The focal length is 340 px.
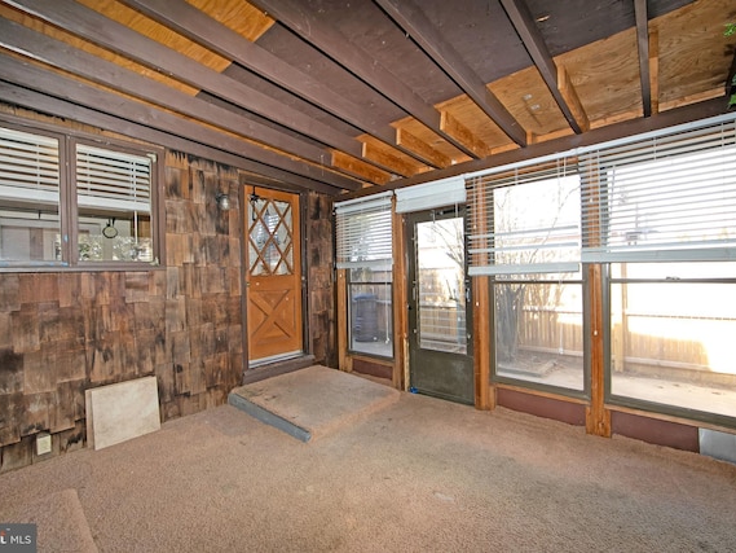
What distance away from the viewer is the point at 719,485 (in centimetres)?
212

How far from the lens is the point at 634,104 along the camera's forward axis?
8.41ft

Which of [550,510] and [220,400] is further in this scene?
[220,400]

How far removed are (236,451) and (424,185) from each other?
3.04 metres

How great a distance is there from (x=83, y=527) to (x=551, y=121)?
4.15 metres

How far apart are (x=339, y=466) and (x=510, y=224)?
2.53 m

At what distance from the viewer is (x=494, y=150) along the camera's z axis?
134 inches

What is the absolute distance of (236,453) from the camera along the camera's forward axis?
8.32 feet

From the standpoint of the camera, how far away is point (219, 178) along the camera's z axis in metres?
3.43

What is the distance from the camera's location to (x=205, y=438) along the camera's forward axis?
277 cm

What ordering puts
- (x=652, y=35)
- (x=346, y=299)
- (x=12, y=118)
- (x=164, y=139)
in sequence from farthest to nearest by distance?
1. (x=346, y=299)
2. (x=164, y=139)
3. (x=12, y=118)
4. (x=652, y=35)

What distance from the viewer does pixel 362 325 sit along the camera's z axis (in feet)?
15.0

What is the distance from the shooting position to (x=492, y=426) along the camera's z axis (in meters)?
2.99

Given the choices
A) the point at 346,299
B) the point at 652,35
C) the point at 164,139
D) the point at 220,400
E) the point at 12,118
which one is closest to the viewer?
the point at 652,35

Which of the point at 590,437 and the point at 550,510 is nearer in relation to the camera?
the point at 550,510

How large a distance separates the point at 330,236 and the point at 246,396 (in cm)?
230

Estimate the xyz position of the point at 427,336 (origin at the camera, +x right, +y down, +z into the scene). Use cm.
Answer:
(68, 69, 390)

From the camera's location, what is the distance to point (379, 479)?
87.4 inches

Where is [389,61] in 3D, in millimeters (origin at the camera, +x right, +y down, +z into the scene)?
(129, -1283, 2015)

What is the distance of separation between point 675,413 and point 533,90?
99.5 inches

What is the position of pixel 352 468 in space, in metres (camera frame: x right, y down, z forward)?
(-0.11, 1.34, 2.36)

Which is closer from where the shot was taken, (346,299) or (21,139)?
(21,139)

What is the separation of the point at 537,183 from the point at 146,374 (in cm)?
386
